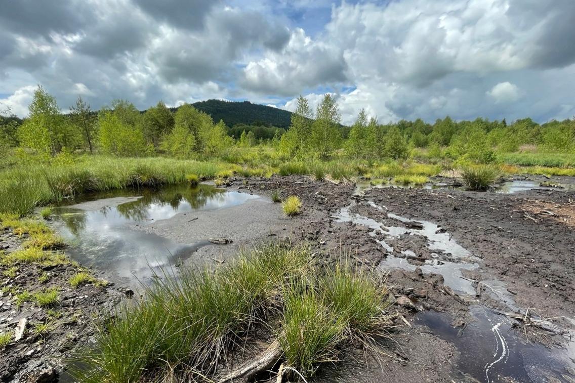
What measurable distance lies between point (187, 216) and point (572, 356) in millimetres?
10276

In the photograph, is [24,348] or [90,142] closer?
[24,348]

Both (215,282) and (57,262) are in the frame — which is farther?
(57,262)

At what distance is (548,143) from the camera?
38938 mm

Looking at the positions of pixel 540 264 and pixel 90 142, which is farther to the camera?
pixel 90 142

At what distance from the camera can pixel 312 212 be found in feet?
32.0

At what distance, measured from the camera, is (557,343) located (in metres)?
3.12

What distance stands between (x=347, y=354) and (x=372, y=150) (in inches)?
1461

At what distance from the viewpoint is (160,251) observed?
627 centimetres

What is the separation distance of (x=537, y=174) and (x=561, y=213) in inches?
828

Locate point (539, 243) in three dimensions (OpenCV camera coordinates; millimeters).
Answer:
(6682, 1381, 6090)

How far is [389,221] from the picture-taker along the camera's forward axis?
8.48m

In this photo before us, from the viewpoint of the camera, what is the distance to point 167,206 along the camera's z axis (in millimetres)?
11258

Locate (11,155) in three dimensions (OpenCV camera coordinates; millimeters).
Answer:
(-17719, -2339, 14758)

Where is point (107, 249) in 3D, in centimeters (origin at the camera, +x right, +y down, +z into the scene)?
(-492, 159, 629)

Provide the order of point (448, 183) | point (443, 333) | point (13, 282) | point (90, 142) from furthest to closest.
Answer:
point (90, 142)
point (448, 183)
point (13, 282)
point (443, 333)

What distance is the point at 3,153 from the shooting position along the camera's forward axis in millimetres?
13414

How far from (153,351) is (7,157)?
64.5 feet

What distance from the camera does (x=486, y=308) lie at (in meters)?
3.88

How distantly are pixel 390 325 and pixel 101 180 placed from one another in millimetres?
17399

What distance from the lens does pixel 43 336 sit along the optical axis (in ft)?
10.5

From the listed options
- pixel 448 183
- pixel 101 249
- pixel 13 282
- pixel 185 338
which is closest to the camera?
pixel 185 338

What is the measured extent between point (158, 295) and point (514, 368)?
460cm
